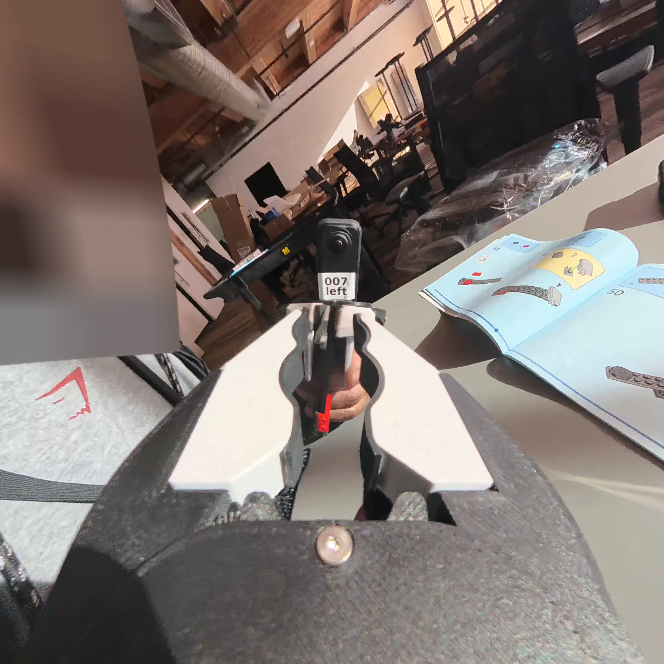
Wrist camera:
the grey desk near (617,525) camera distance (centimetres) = 14.1
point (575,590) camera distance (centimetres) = 4.8
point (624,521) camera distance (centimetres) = 14.1
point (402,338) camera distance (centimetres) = 36.2
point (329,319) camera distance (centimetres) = 17.9
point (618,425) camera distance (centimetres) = 17.0
